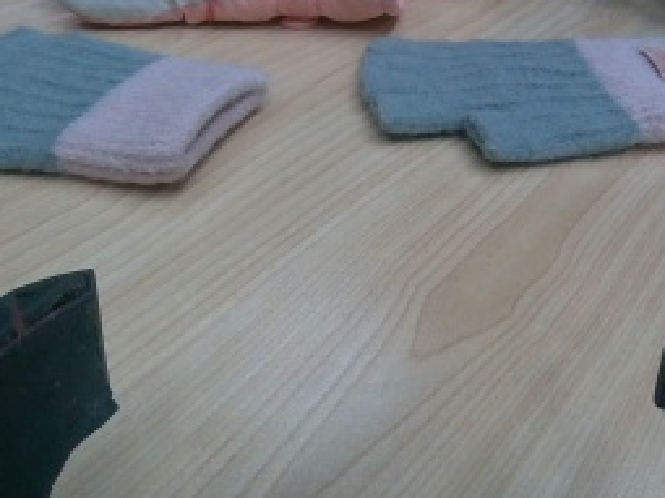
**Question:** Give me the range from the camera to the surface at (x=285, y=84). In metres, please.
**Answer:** about 0.271 metres

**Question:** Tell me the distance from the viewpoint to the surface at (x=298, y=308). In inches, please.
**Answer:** about 6.5 inches

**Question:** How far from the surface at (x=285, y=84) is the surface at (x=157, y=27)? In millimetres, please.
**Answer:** about 101 millimetres

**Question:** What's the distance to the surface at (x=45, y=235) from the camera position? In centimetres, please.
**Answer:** about 18.7 centimetres

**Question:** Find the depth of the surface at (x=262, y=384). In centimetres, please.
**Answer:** about 14.5 centimetres

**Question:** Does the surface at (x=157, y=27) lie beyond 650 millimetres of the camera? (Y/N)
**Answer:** N

